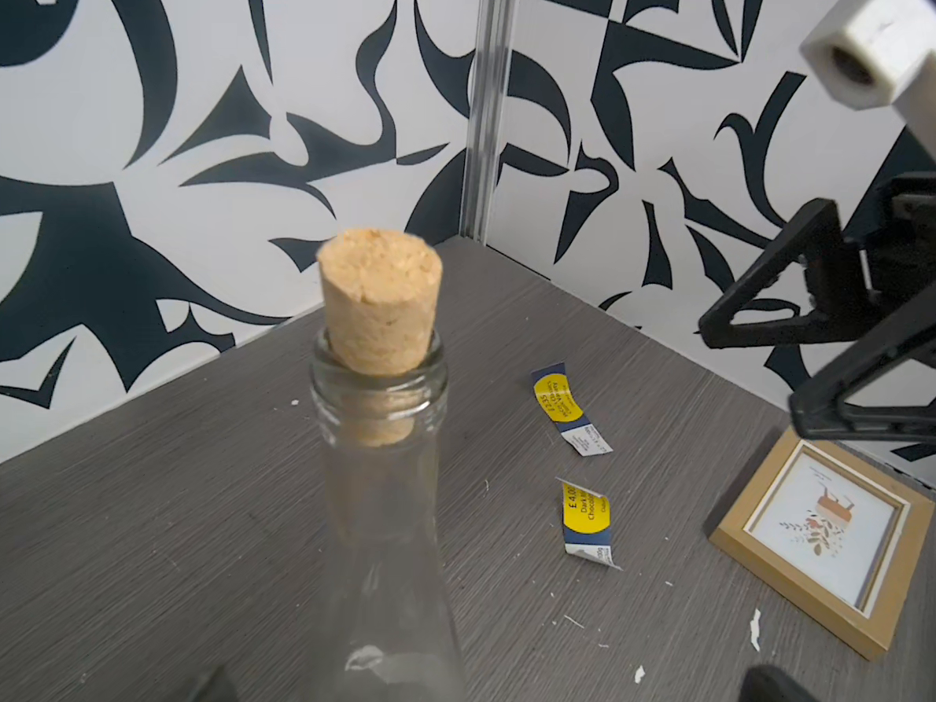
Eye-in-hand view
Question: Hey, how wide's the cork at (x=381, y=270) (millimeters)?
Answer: 19 mm

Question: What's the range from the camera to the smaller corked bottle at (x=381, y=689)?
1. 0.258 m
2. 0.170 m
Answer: 2

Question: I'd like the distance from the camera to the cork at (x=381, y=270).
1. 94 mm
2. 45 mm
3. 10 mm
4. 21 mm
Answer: 1

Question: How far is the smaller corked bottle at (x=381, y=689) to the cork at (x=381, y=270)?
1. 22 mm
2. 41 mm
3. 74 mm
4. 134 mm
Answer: 4

